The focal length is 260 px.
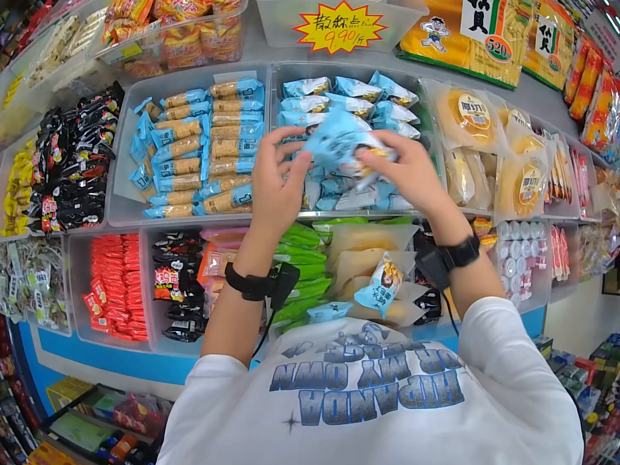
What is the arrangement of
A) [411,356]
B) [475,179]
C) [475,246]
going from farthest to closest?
[475,179] > [475,246] > [411,356]

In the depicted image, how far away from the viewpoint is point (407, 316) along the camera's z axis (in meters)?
0.450

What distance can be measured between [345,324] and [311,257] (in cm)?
15.0

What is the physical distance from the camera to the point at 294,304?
1.637 ft

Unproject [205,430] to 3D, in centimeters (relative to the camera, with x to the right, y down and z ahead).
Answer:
(-10.7, 19.9, 18.6)

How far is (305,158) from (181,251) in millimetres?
397

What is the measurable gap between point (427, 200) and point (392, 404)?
0.787 ft

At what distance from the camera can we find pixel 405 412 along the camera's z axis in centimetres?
17.5

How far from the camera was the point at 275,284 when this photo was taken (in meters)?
0.370

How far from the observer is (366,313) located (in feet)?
1.414

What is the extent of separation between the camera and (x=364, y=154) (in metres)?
0.311

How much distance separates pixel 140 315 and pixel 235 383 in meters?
0.433

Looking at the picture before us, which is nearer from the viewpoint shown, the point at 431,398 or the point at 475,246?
the point at 431,398

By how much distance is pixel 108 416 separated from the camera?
851 millimetres

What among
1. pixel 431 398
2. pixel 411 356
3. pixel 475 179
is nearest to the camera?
pixel 431 398

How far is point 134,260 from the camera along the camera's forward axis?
527 millimetres

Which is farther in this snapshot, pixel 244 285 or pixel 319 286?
pixel 319 286

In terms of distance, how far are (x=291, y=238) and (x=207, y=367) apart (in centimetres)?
27.3

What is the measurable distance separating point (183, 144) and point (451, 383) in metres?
0.551

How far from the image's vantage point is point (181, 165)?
18.01 inches

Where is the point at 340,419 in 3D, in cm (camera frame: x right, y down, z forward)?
(2.9, 17.5, 19.3)

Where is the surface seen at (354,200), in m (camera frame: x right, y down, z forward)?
(0.074, -0.052, 0.417)
